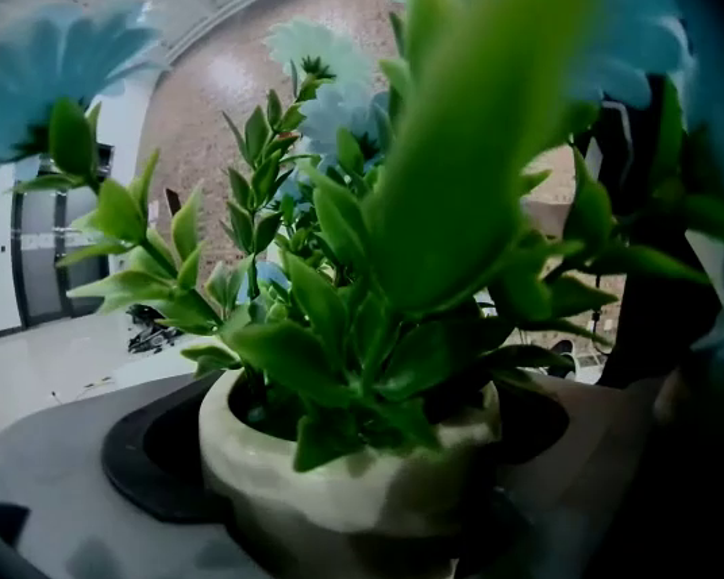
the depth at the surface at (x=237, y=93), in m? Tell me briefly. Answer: 1.55 m or so.
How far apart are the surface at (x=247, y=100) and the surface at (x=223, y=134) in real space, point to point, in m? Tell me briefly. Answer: 0.49 m
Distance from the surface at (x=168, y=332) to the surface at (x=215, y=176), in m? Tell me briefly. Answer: Straight line: 1.90 m.
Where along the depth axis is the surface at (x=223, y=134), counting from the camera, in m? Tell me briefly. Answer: Looks like 1.69 m.
